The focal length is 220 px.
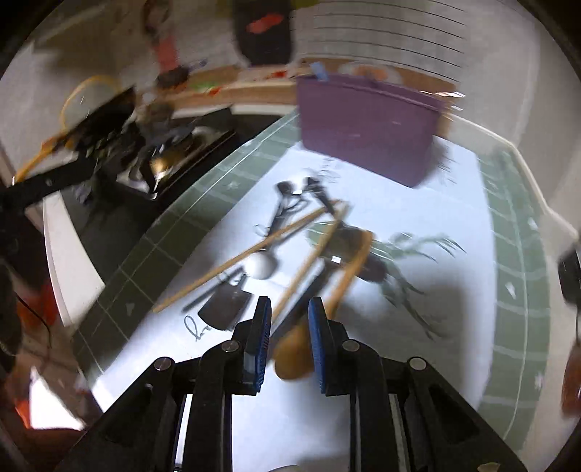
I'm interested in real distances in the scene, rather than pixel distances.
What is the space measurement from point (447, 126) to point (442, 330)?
1.212 ft

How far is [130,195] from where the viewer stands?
11.58 inches

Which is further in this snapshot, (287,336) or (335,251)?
(335,251)

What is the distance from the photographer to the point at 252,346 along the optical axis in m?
0.08

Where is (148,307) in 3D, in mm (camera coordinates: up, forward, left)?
(-59, 180, 137)

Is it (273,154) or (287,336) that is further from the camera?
(273,154)

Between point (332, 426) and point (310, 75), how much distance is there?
384mm

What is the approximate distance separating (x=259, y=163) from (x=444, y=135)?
34.8cm

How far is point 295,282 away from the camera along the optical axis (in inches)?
7.23

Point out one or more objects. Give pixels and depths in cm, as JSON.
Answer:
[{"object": "wooden spoon", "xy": [348, 275], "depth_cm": 18.0}, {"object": "tabletop", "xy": [444, 354], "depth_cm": 12.9}, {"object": "purple bin", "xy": [367, 127], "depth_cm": 22.0}]

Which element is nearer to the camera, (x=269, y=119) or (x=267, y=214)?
(x=267, y=214)

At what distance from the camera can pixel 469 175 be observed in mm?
250

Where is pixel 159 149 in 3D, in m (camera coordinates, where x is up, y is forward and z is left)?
(0.172, 0.319, 0.228)

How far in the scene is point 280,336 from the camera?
0.16 metres

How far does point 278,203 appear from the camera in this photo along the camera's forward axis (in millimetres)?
243

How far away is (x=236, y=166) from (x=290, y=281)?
193 millimetres

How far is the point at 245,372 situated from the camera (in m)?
0.07

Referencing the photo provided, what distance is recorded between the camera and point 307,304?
0.17m
